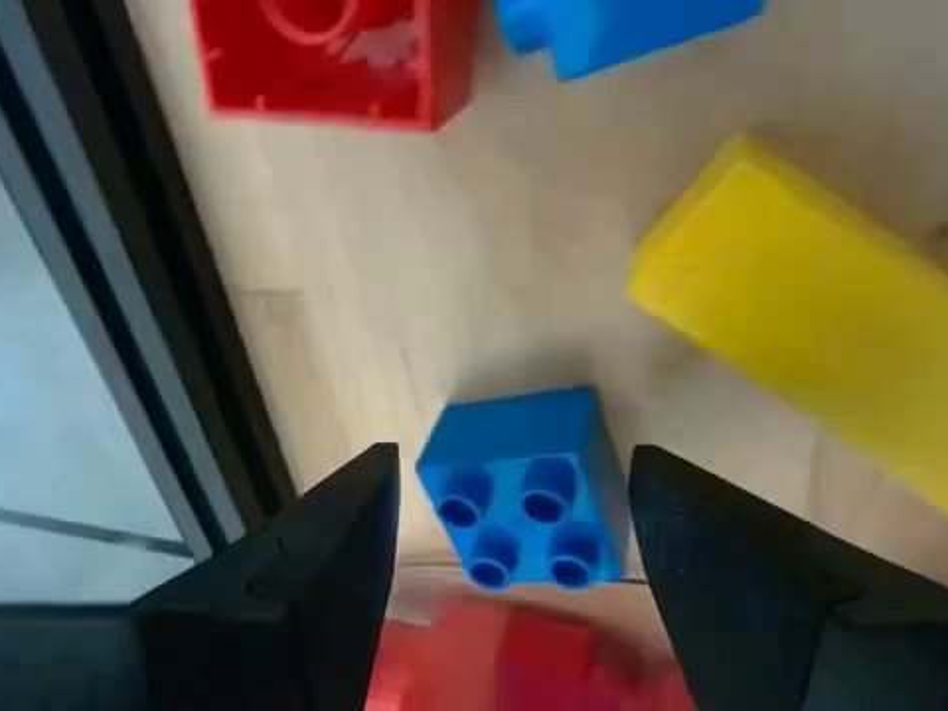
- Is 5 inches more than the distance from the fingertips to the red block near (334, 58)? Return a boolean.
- True
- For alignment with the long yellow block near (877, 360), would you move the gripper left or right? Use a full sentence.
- To grasp the long yellow block near (877, 360), the jaws have to slide right.
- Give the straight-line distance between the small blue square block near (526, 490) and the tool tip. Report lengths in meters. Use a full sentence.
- The Euclidean distance from the gripper fingertips to the small blue square block near (526, 490) is 0.006 meters.
